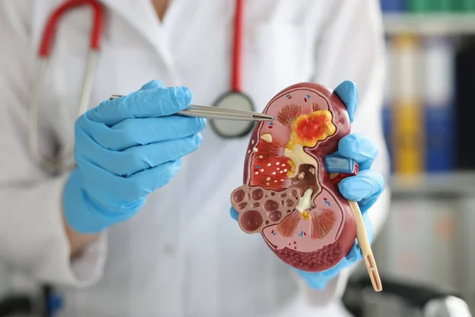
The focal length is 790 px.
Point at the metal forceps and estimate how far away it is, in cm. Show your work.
Pixel: (218, 113)
Edges: (109, 99), (274, 118)
Span in pixels = √((274 − 109)² + (118 − 99)²) = 166 px
Real span ≈ 13.1 cm
Distance = focal length × real span ÷ span in pixels = 790 × 13.1 ÷ 166 = 62.3 cm
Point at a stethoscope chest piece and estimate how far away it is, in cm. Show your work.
Pixel: (233, 124)
Edges: (229, 137), (238, 92)
Span in pixels = √((238 − 229)² + (137 − 92)²) = 46 px
Real span ≈ 3.9 cm
Distance = focal length × real span ÷ span in pixels = 790 × 3.9 ÷ 46 = 67.0 cm
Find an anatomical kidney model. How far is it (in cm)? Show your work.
Pixel: (299, 180)
Edges: (294, 85), (304, 270)
Span in pixels = √((304 − 294)² + (270 − 85)²) = 185 px
Real span ≈ 14.5 cm
Distance = focal length × real span ÷ span in pixels = 790 × 14.5 ÷ 185 = 61.9 cm
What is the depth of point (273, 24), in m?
0.763
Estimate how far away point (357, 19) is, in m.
0.806
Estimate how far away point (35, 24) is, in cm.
82.5
